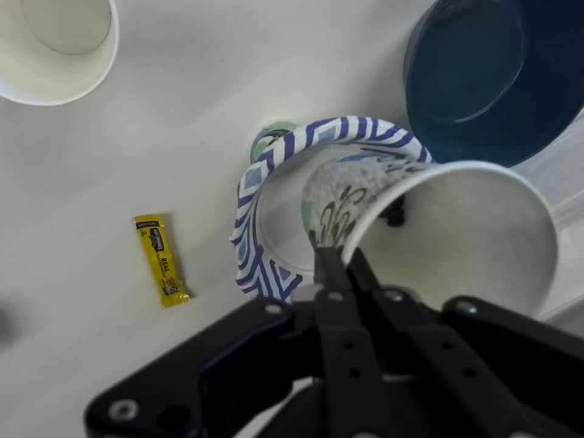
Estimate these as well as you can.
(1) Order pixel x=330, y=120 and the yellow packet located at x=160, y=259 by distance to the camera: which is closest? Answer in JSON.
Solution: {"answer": "pixel x=330, y=120"}
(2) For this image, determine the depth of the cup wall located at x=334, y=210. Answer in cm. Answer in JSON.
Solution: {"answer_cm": 19.0}
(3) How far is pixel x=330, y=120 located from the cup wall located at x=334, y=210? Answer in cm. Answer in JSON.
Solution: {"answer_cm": 8.9}
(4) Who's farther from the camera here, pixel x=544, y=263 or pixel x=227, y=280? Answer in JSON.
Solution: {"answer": "pixel x=227, y=280"}
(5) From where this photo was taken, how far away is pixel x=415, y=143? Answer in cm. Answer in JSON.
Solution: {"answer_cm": 27.7}
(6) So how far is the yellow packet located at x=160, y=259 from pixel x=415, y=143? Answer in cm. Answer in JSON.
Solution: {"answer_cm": 26.8}
